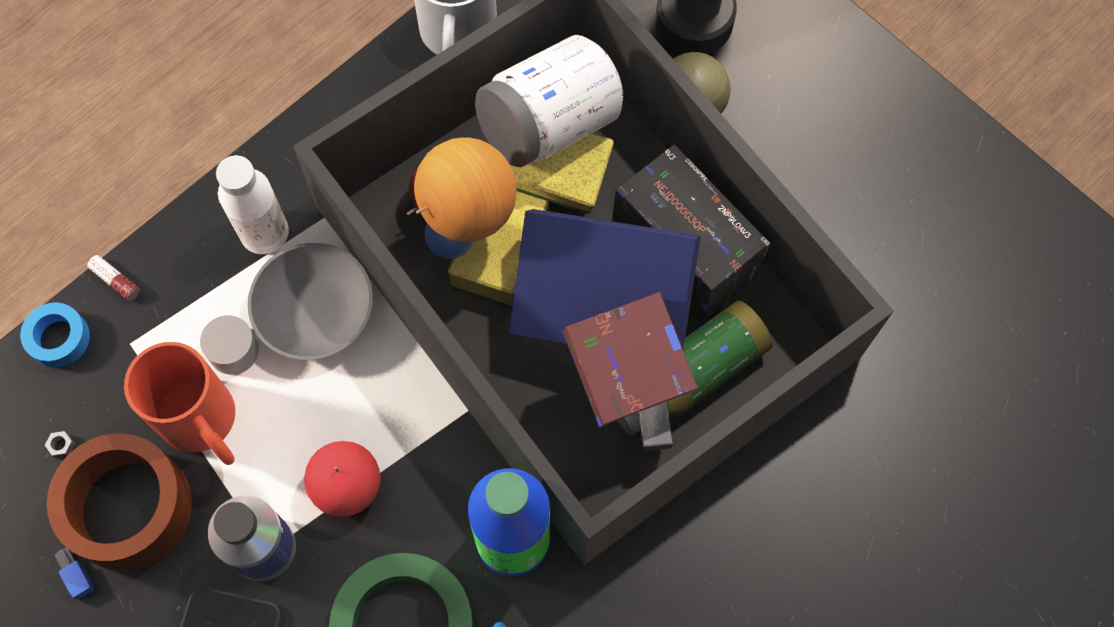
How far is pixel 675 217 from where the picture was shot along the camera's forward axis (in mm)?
1126

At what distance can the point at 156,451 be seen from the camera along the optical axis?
1.089 metres

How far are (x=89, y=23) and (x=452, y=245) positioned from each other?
4.614 ft

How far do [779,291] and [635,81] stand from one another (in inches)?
8.88

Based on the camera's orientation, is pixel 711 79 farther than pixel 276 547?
Yes

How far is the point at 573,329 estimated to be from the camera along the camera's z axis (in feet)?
3.435

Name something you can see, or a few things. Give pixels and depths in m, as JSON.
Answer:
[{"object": "plug", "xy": [73, 574], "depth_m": 1.090}, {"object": "bottle", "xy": [510, 521], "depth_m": 0.964}]

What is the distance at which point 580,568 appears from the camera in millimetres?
1108

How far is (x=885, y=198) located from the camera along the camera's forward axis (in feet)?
4.011

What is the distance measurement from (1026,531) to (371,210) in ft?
2.055

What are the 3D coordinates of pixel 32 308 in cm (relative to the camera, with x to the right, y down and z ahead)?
(-81.3, -0.7, 209.4)

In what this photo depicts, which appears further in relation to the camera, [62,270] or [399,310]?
[62,270]

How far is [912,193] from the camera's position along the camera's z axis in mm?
1224

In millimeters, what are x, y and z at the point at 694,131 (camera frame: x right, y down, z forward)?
(118, -156, 1155)

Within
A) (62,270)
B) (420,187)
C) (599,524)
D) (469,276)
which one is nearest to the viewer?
(599,524)

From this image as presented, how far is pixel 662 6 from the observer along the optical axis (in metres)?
1.249

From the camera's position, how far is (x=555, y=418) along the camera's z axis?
114.7 cm

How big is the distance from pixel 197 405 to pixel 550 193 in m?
0.341
